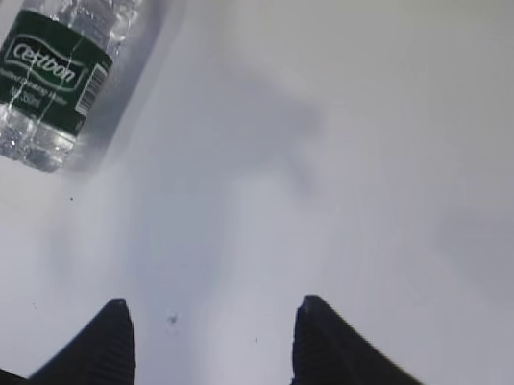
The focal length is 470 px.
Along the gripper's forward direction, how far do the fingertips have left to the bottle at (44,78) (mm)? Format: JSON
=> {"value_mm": 176}
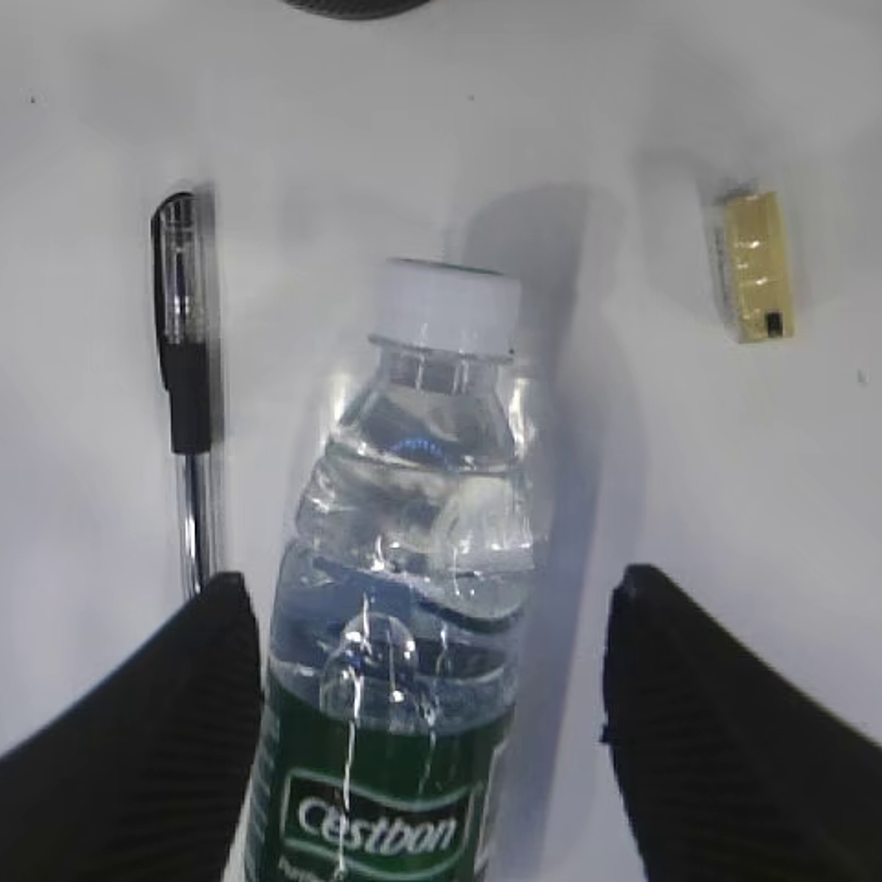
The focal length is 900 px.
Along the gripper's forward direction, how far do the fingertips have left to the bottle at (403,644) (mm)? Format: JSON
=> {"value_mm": 55}
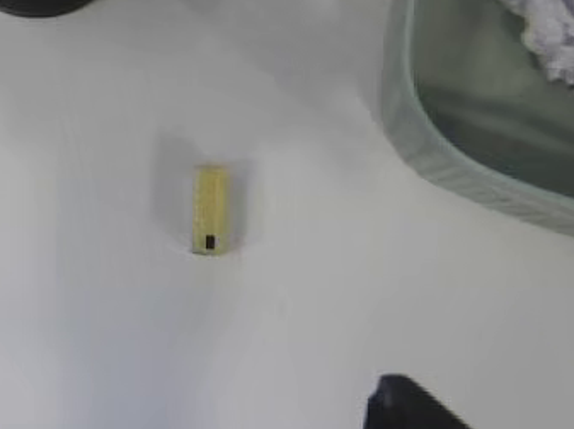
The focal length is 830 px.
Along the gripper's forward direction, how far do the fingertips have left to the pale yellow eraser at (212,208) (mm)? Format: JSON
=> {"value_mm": 179}
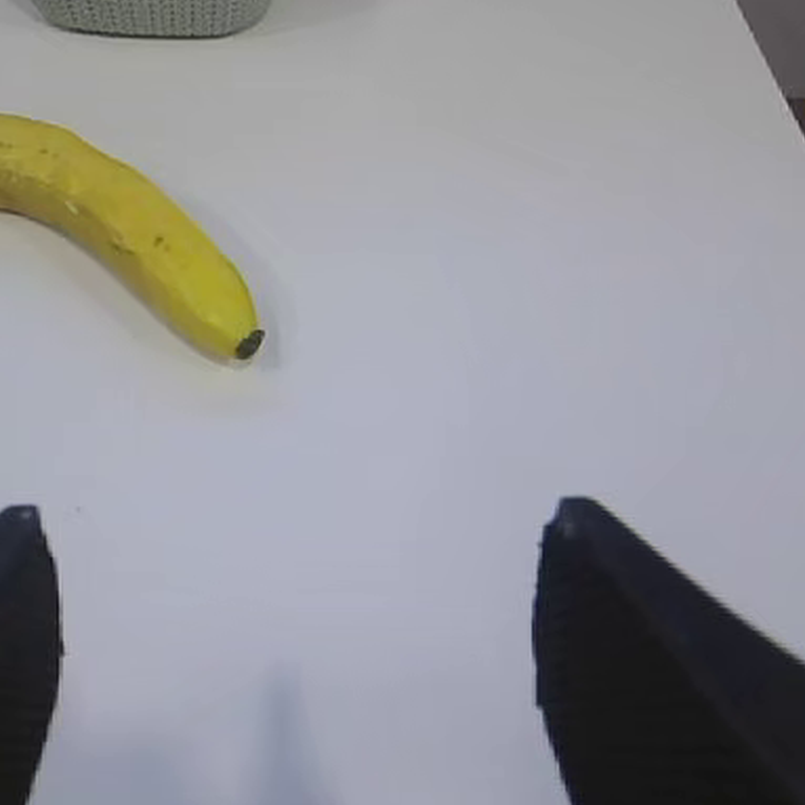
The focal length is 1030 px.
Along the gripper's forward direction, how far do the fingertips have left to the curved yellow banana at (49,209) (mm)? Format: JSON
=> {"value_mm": 312}
